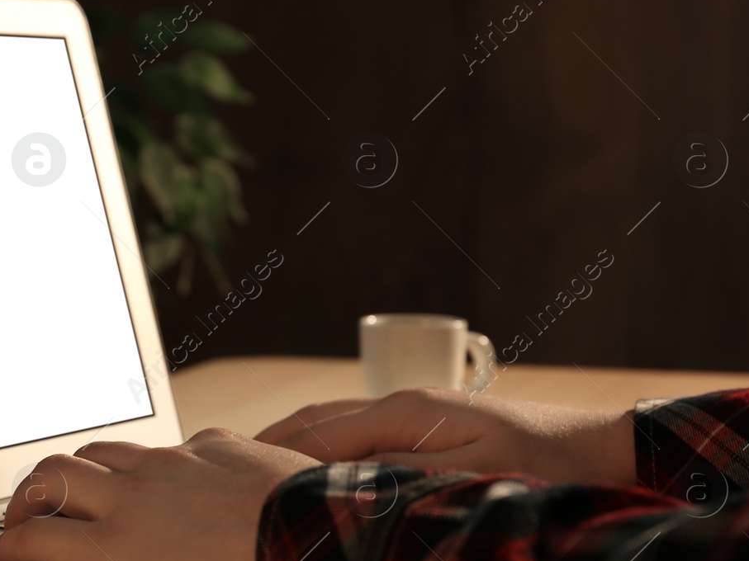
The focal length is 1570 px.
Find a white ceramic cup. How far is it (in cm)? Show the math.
Pixel: (423, 353)
Endpoints: (361, 349), (495, 358)
Apparent size = √((495 - 361)² + (358 - 349)²) = 134 px
True size ≈ 8.7 cm
Depth = focal length · true size / apparent size = 1570 · 8.7 / 134 = 101.9 cm
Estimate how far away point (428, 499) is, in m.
0.51
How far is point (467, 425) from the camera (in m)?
0.69
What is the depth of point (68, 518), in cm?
58.5
